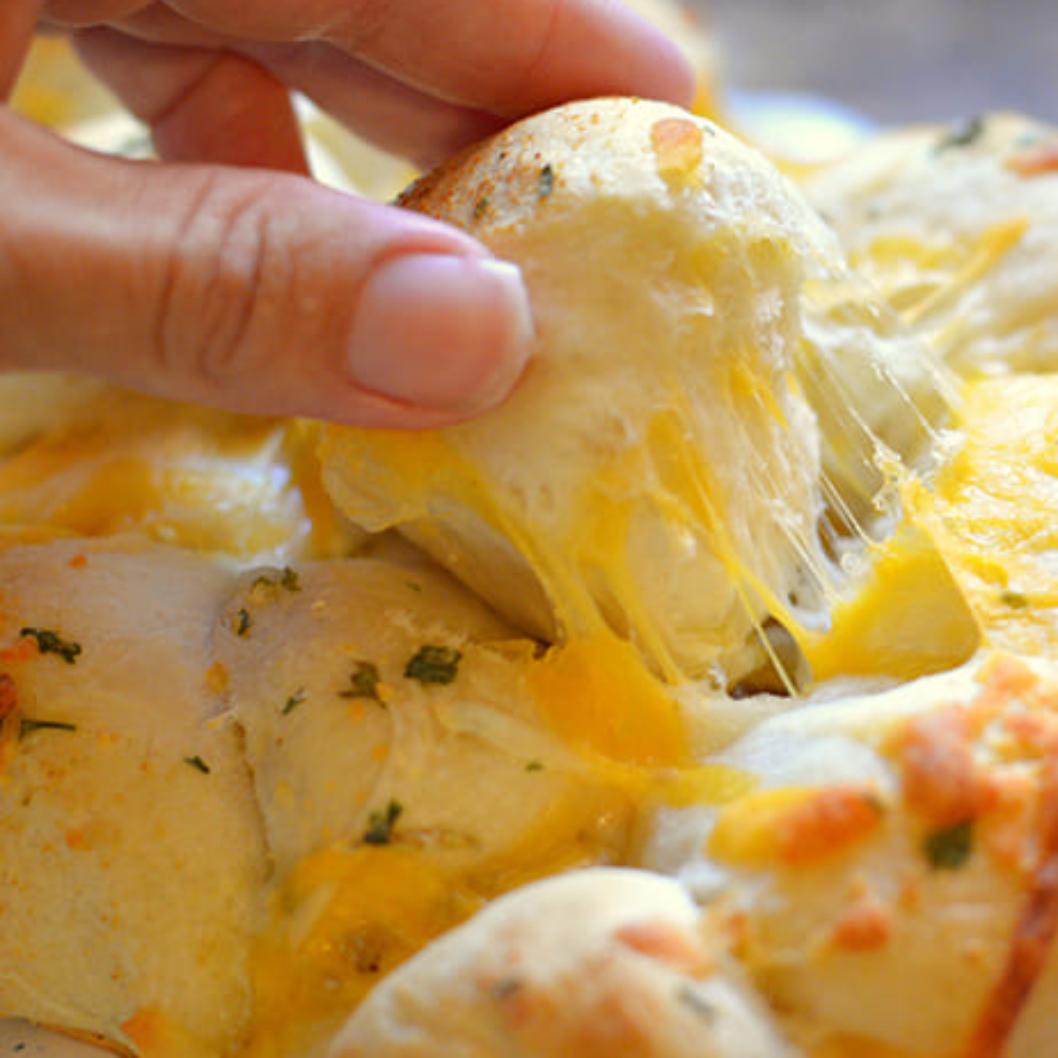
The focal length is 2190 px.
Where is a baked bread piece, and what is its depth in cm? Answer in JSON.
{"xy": [624, 390], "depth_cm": 19.1}
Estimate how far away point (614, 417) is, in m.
0.19
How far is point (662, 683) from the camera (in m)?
0.20
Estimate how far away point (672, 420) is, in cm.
19.4
